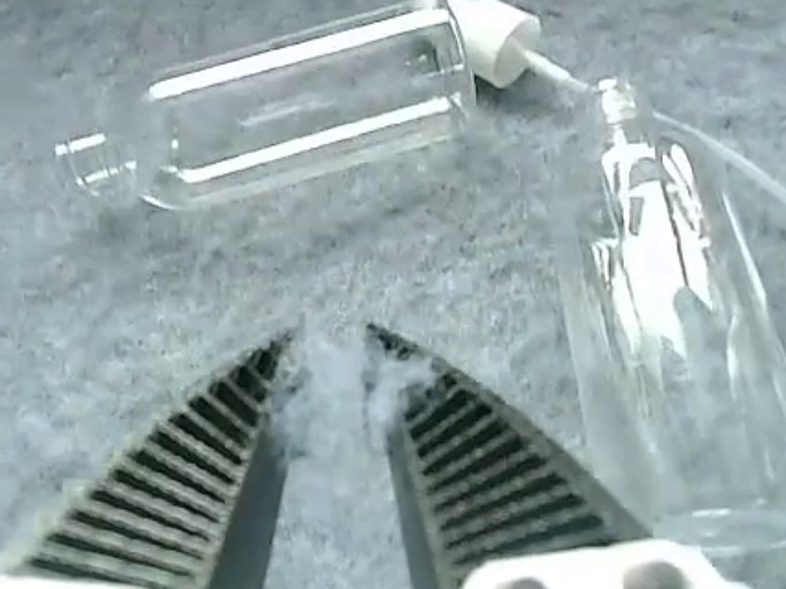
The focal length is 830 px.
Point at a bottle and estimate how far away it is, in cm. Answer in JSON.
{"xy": [700, 432], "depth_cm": 16.1}
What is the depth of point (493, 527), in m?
0.087
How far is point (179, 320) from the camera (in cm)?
21.9
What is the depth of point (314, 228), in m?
0.230
